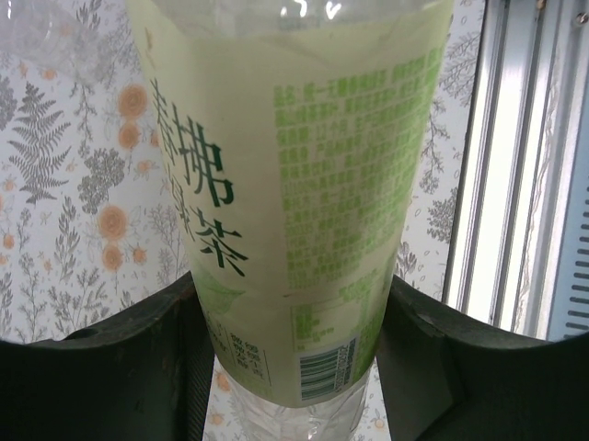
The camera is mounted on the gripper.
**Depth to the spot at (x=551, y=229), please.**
32.4 cm

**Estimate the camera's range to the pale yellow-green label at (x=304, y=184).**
5.5 cm

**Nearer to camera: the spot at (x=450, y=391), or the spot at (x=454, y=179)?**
The spot at (x=450, y=391)

